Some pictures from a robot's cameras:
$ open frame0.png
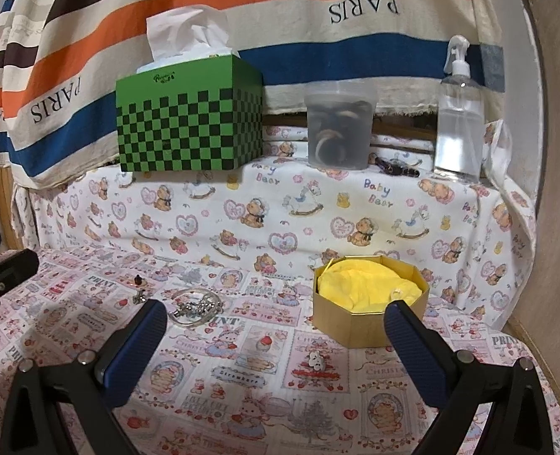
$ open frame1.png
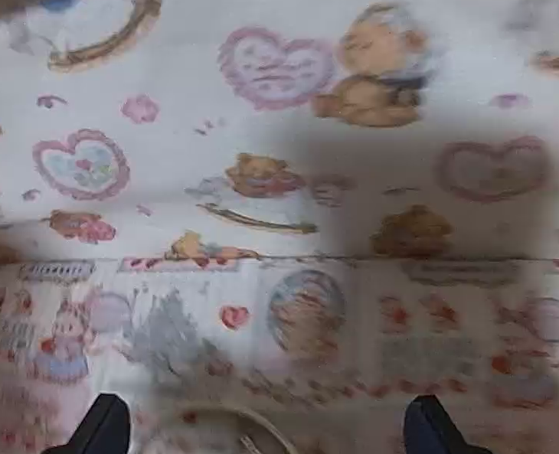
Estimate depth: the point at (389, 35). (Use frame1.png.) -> Depth: 10.6 cm.
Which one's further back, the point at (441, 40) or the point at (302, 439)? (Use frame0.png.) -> The point at (441, 40), it's more distant.
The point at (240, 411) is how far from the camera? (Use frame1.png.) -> Maybe 14.7 cm.
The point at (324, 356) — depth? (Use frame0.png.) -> Around 20.6 cm.
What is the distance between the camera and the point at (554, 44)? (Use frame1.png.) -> It's 9.9 cm away.
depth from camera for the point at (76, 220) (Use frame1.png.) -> Looks like 17.5 cm.
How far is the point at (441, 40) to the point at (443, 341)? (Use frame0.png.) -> Estimated: 40.0 cm.
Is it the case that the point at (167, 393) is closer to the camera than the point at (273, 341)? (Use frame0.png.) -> Yep
